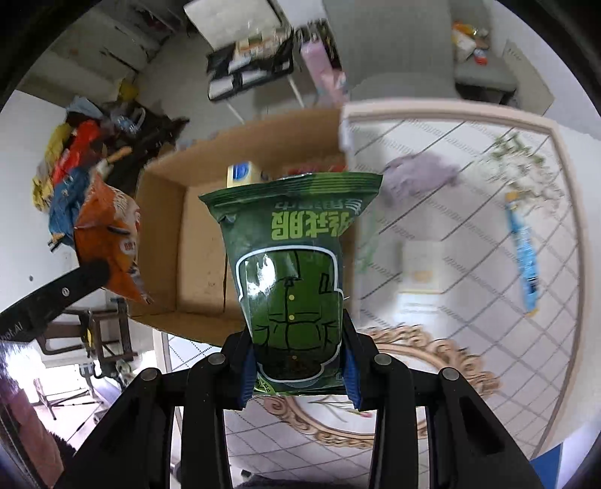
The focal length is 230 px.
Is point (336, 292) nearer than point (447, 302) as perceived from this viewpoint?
Yes

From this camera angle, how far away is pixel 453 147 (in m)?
0.266

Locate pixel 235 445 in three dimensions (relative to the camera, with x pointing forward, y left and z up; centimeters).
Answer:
(34.5, 12.9, -39.2)

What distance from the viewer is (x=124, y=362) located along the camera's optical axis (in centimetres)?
149.9

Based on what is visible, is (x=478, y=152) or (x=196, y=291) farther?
(x=196, y=291)

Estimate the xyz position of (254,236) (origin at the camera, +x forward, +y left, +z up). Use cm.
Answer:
(9.2, 1.8, 0.8)

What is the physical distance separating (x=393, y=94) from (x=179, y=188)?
2.307 ft

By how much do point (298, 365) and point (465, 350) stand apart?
0.291 metres

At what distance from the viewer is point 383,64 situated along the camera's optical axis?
54.7cm

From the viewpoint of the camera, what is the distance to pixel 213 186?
0.393m

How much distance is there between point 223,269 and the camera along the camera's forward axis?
14.43 inches

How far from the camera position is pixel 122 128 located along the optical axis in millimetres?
1307

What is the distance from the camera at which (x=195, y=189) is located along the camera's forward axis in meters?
0.409

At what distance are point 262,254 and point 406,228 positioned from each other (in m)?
0.254

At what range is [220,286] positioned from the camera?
1.198 feet

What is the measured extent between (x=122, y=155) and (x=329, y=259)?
71.84 inches

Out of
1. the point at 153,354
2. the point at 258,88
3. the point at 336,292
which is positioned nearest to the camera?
the point at 336,292
